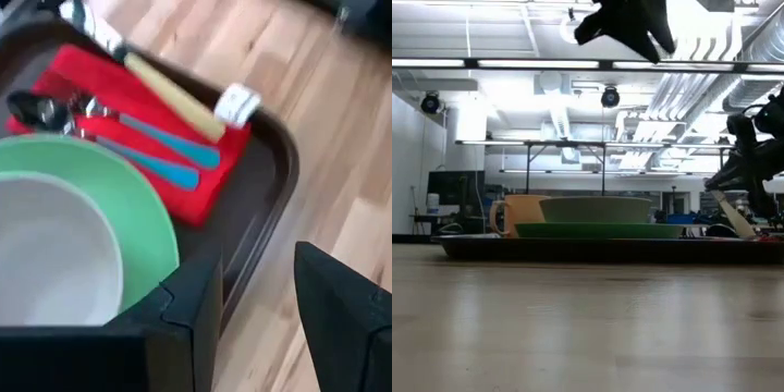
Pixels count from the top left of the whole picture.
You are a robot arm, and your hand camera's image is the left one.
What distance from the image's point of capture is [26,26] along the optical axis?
0.410m

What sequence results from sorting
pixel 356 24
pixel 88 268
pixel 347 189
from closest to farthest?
pixel 88 268
pixel 347 189
pixel 356 24

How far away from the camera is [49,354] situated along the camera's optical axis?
0.117ft

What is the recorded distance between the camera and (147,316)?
0.063m

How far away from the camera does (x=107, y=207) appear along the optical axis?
1.126ft

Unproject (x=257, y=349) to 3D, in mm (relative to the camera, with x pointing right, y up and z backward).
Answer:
(56, -139, -314)

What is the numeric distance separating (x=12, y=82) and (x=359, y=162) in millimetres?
388

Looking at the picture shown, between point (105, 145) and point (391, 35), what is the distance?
0.349 metres

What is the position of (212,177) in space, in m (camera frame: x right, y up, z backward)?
(0.017, 0.018, -0.350)

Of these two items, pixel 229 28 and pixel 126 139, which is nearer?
pixel 126 139

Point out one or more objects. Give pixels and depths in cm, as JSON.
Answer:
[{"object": "wide off-white bowl", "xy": [0, 263], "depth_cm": 32.6}, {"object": "pale wooden handle", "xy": [172, 96], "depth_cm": 37.3}]

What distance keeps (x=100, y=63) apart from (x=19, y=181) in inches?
6.63

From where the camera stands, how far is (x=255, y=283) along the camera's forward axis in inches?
13.13

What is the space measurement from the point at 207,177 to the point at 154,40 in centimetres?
19.1

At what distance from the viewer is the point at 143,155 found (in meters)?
0.362

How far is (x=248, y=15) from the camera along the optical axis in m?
0.435

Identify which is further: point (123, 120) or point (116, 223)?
point (123, 120)

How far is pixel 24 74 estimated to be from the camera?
0.409 m
